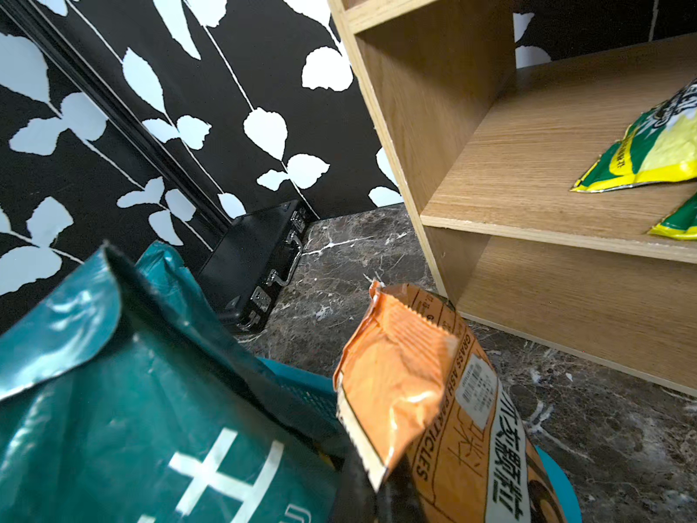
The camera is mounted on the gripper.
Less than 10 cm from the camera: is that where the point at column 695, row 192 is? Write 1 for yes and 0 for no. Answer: 0
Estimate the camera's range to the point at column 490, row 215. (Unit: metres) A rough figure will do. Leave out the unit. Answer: 0.23
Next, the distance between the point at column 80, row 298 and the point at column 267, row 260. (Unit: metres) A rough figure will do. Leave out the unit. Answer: 0.49
